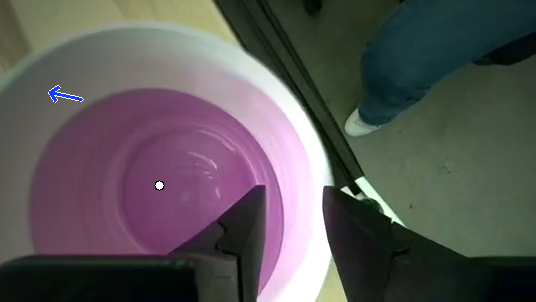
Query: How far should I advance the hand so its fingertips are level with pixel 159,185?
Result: 5.3 cm
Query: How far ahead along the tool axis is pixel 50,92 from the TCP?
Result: 2.5 cm
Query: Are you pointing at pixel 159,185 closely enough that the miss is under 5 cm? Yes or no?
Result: no
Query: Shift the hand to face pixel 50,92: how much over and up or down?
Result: left 10.9 cm and up 4.0 cm
